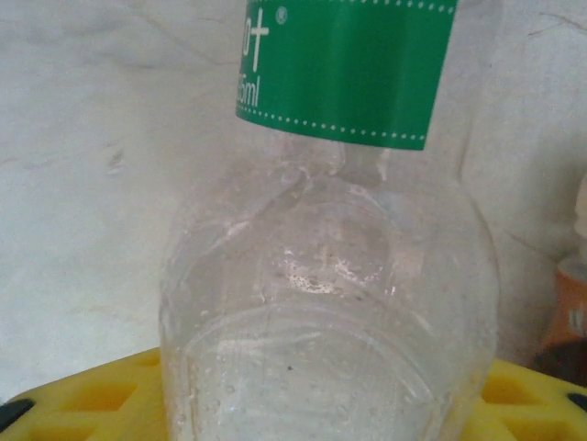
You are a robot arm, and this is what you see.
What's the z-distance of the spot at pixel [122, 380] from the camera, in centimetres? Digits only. 7
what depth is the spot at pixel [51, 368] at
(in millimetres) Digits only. 186
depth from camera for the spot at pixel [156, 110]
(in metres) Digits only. 0.12
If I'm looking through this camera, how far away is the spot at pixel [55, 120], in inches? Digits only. 5
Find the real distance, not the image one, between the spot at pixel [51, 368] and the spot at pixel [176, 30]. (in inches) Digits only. 7
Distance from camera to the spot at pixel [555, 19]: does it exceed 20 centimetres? no
